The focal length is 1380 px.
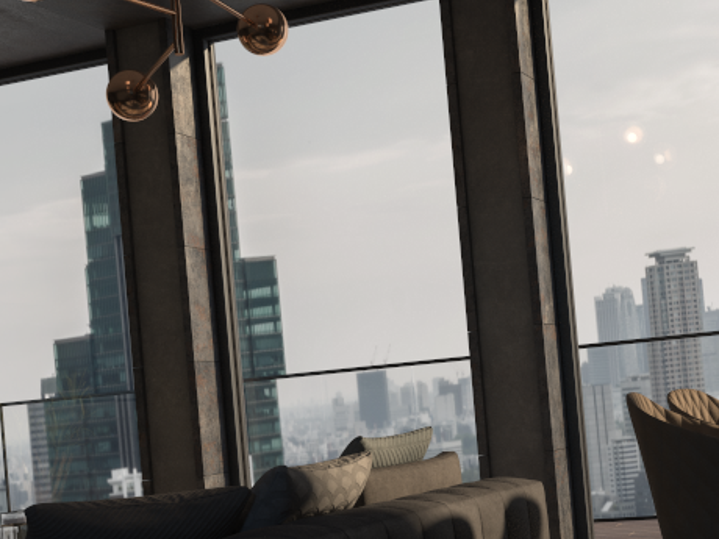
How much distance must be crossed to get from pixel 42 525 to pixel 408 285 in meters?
4.15

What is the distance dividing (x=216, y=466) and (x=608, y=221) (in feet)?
7.99

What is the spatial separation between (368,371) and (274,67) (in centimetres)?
170

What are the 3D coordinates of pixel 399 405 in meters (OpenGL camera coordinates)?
(0.21, -0.70, -7.08)

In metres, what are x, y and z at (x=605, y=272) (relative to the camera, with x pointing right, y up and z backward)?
(1.20, -0.01, -6.66)

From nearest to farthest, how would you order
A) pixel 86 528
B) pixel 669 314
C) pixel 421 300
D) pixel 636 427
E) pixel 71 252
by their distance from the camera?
pixel 86 528
pixel 636 427
pixel 669 314
pixel 421 300
pixel 71 252

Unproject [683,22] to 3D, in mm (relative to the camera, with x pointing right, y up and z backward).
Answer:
(1542, 1170, -6580)

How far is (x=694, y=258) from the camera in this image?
255 inches

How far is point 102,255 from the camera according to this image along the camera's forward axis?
7.92 m

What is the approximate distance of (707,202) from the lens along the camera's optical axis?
6471 mm

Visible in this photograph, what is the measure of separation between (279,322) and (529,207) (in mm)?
1616

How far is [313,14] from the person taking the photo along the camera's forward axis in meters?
7.39

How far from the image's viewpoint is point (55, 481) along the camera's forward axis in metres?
7.97

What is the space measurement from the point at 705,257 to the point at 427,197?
4.81 ft

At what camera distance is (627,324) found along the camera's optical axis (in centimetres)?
660

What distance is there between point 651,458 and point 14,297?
5.25m

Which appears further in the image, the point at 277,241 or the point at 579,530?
the point at 277,241

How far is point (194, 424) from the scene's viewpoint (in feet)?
23.8

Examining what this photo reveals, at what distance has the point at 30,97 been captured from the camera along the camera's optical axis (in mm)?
8188

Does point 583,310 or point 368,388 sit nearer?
point 583,310

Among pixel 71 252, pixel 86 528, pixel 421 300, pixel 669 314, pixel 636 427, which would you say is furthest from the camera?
pixel 71 252

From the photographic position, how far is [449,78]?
676cm
